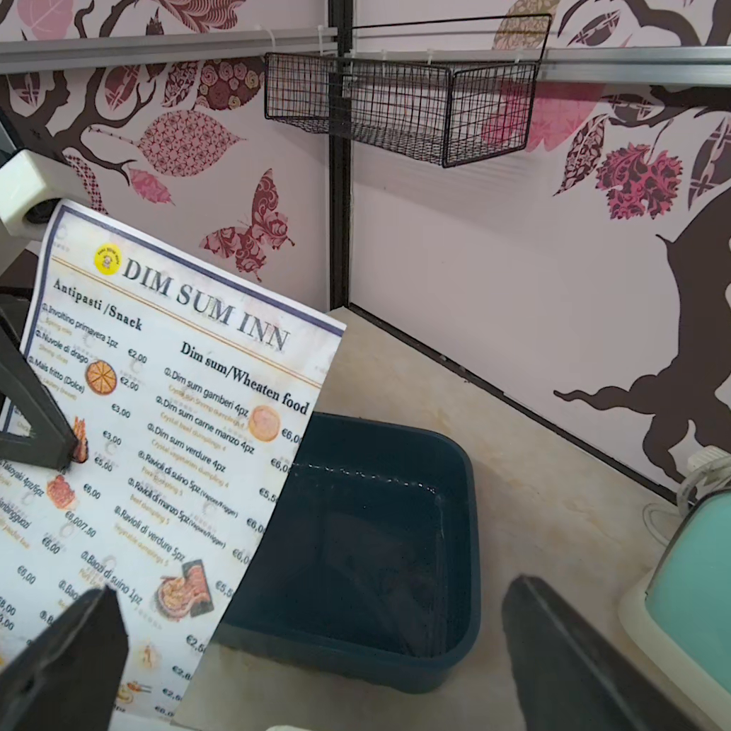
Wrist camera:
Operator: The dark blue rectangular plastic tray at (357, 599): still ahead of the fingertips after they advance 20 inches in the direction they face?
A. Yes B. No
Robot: B
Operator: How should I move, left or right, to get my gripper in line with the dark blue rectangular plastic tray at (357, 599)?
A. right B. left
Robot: A
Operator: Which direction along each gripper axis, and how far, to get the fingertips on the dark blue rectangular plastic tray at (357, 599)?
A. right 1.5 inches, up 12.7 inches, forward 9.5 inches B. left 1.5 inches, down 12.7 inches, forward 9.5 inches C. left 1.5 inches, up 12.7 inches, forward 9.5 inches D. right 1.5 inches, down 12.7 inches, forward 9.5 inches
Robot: D
